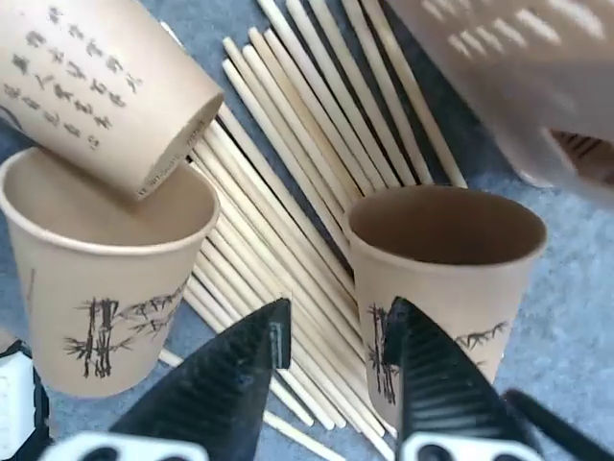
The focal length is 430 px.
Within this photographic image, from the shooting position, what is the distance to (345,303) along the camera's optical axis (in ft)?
0.72

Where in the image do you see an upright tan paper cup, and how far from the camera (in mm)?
(445, 250), 203 mm

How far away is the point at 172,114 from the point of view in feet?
0.46

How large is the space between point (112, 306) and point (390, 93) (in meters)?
0.14

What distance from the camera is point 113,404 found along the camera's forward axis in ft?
0.80

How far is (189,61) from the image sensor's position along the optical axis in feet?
0.49

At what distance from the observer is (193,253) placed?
158mm

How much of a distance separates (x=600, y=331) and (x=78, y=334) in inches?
9.67

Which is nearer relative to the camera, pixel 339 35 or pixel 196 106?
pixel 196 106

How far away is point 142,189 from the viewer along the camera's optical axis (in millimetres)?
153

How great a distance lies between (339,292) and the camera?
0.22 m

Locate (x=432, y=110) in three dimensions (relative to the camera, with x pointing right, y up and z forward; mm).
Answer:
(51, 54, 194)

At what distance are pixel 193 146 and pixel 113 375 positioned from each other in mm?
100

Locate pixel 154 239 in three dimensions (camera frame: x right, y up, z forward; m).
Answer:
(-0.073, -0.004, 0.193)

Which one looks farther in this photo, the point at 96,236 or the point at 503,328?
the point at 96,236

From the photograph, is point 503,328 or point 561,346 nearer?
point 503,328

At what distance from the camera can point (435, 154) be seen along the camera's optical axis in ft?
0.66

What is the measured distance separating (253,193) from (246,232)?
0.79 inches
